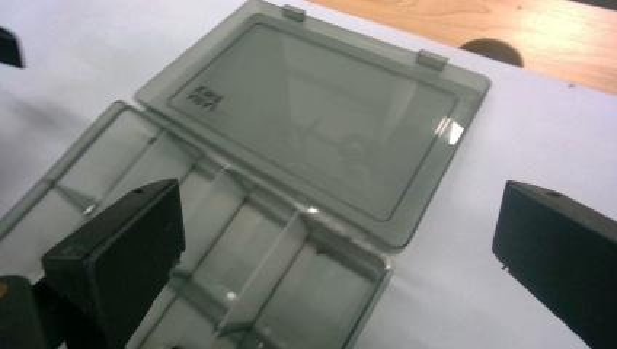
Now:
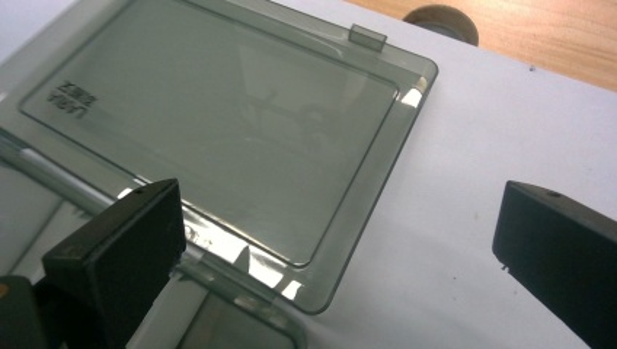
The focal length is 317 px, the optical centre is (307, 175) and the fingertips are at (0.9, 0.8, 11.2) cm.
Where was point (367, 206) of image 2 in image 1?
[431, 186]
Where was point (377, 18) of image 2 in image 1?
[438, 46]
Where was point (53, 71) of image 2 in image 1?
[191, 78]
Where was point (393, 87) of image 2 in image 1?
[452, 98]
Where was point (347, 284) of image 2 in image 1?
[418, 243]
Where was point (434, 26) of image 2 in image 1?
[483, 55]
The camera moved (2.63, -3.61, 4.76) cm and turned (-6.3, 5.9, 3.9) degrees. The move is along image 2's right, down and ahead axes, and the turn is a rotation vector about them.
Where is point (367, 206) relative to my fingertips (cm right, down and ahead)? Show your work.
Match in image 1: (431, 186)
Lens distortion: small
With the camera's turn undone = (431, 186) rotated by (6.3, -5.9, -3.9) degrees = (394, 144)
Disparity in y = 144 - 206 = -62 px
Pixels from centre = 144 - 175 = -31 px
Depth = (focal length * move down - pixels from centre * move ahead) / disparity = (317 * (-3.61) - (-31) * 4.76) / (-62) = (-1144.37 - (-147.56)) / (-62) = -996.81 / (-62) = 16.1 cm
Right of the camera = (x - centre x) * depth / focal length = (367 - 307) * 16.1 / 317 = 3.0 cm
Down from the camera = (y - centre y) * depth / focal length = (206 - 175) * 16.1 / 317 = 1.6 cm
From the fingertips = (right, down, depth) - fingertips = (3.0, 1.6, 16.1) - (0.9, 0.8, 11.2) = (2.1, 0.8, 4.9) cm
Would the fingertips close on that exact spot? no
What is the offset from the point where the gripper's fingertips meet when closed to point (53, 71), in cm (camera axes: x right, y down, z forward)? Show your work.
Match in image 1: (191, 78)
Lens distortion: small
With the camera's turn undone = (191, 78) rotated by (6.3, -5.9, -3.9) degrees = (138, 43)
Disparity in x = 138 - 53 = 85 px
Pixels from centre = 138 - 307 = -169 px
Depth = (focal length * move right - pixels from centre * move ahead) / disparity = (317 * 2.63 - (-169) * 4.76) / 85 = (833.71 - (-804.44)) / 85 = 1638.15 / 85 = 19.3 cm
Right of the camera: about -15.6 cm
Down from the camera: about -6.4 cm
From the fingertips = (right, down, depth) - fingertips = (-15.6, -6.4, 19.3) - (0.9, 0.8, 11.2) = (-16.5, -7.2, 8.1) cm
Would the fingertips close on that exact spot? no
